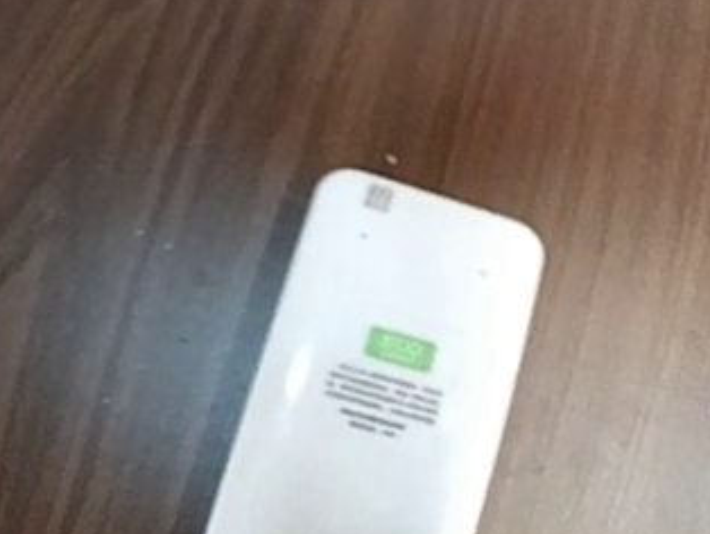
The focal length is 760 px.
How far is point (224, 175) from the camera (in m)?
0.19
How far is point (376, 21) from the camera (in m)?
0.21
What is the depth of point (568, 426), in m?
0.18
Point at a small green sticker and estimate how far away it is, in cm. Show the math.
Position in the image: (392, 347)
Endpoints: (367, 339), (432, 358)
Apparent span = sqrt((432 - 367)^2 + (358 - 339)^2) = 68 px
Actual span ≈ 1.5 cm
Depth = focal length * actual span / apparent span = 760 * 1.5 / 68 = 16.8 cm
